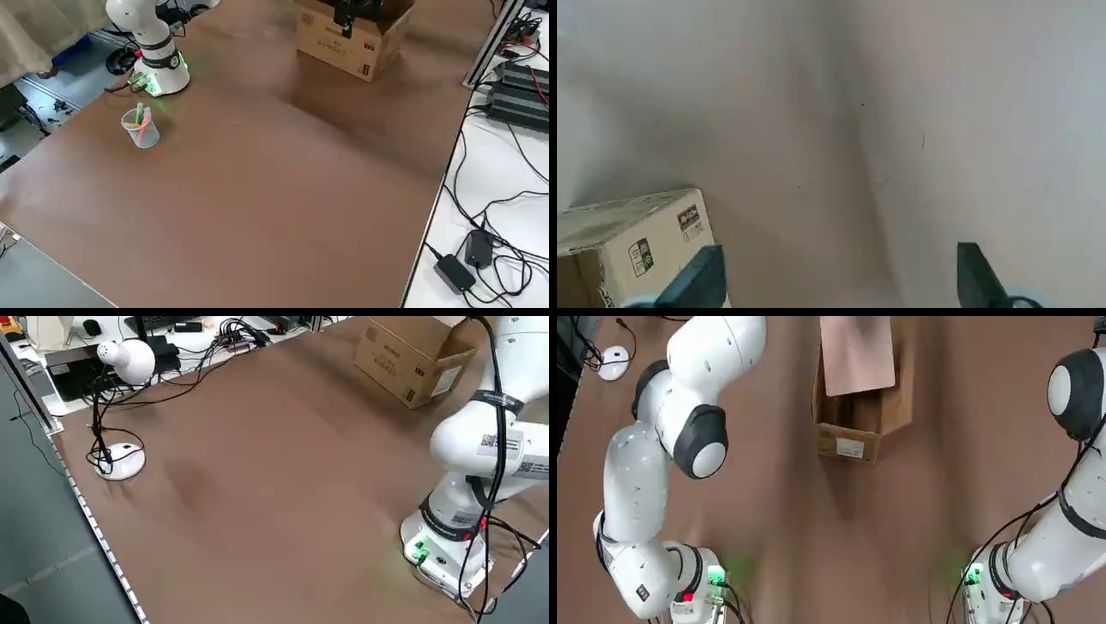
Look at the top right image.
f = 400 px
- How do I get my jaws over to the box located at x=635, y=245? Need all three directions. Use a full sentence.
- The fingertips will meet the box located at x=635, y=245 after a gripper-frame move of 25.3 centimeters to the left, 13.4 centimeters down and 27.3 centimeters forward.
